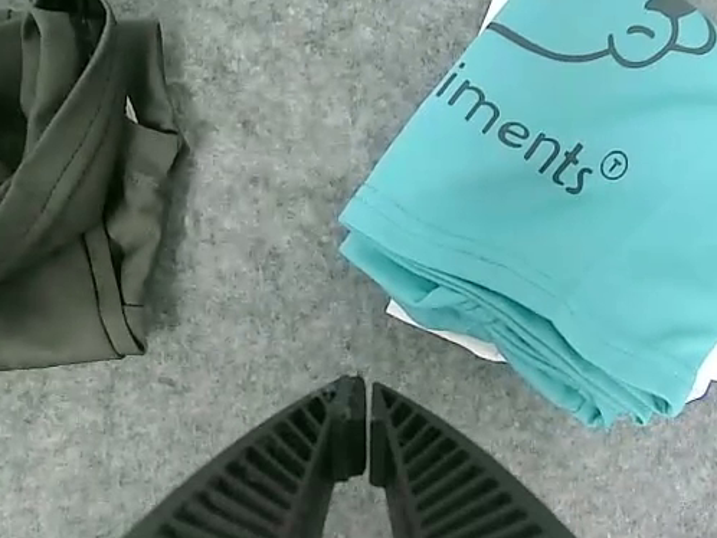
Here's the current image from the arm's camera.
Input: distance camera the teal shirt at <655, 235>
a) 12.3 cm
b) 6.2 cm
c) 48.7 cm
d) 24.5 cm
Output: d) 24.5 cm
Input: Looking at this photo, what's the depth of pixel <197, 311>?
a) 15.0 cm
b) 28.1 cm
Output: b) 28.1 cm
Input: Estimate the camera's range to pixel <346, 272>.
a) 28.7 cm
b) 15.0 cm
Output: a) 28.7 cm
Input: Is pixel <10, 455> further away from the camera than pixel <517, 528>?
a) No
b) Yes
Output: b) Yes
Input: Say which is nearer to the lens: pixel <328, 289> or pixel <596, 312>.
a) pixel <328, 289>
b) pixel <596, 312>
Output: b) pixel <596, 312>
Input: What's the range from the camera to pixel <68, 225>?
a) 3.4 cm
b) 25.1 cm
c) 6.6 cm
d) 12.9 cm
Output: b) 25.1 cm
Input: What distance separates the teal shirt at <655, 235> from pixel <517, 528>?
a) 18.8 cm
b) 28.4 cm
Output: a) 18.8 cm
Input: What's the as-the-crow-flies distance from pixel <197, 311> to pixel <596, 312>?
a) 10.8 cm
b) 16.3 cm
Output: b) 16.3 cm
